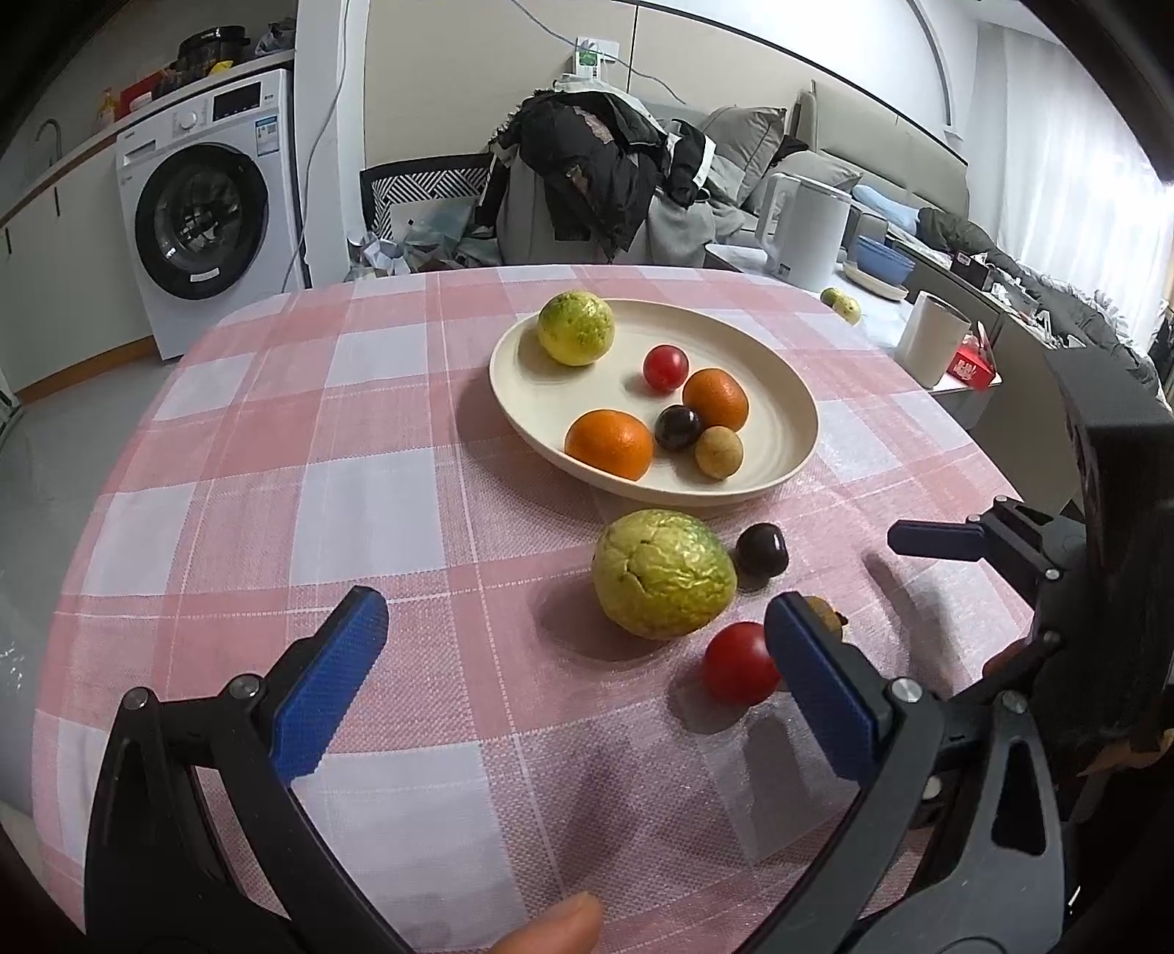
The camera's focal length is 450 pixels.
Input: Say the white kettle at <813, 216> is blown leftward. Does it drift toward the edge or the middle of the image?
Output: The middle
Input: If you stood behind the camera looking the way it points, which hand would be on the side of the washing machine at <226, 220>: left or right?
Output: Left
